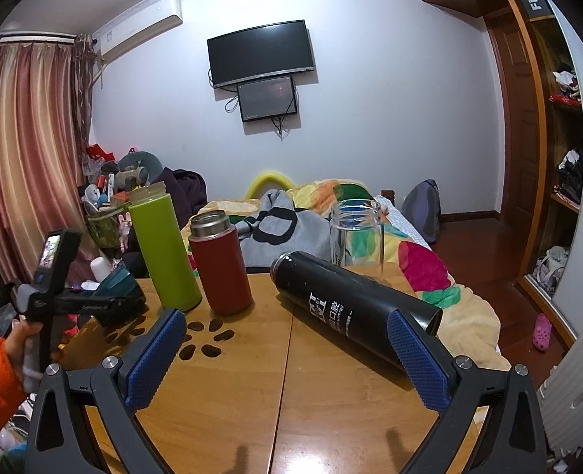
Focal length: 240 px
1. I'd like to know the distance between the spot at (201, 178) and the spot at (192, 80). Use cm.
104cm
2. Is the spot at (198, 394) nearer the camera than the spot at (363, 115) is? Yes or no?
Yes
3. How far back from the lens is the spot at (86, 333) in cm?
26cm
